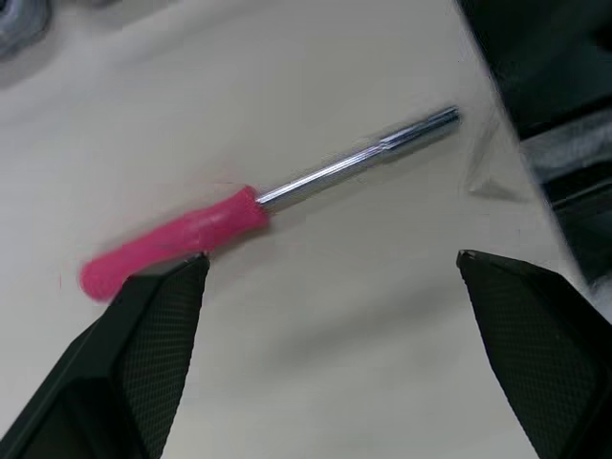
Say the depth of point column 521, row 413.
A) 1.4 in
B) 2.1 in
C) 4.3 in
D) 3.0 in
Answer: D) 3.0 in
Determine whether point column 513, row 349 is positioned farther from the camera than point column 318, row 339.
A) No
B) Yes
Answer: A) No
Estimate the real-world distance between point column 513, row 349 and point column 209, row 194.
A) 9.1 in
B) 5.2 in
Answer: B) 5.2 in
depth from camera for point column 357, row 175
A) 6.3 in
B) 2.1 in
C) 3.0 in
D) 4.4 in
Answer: A) 6.3 in
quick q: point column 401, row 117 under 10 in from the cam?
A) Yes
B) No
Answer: A) Yes
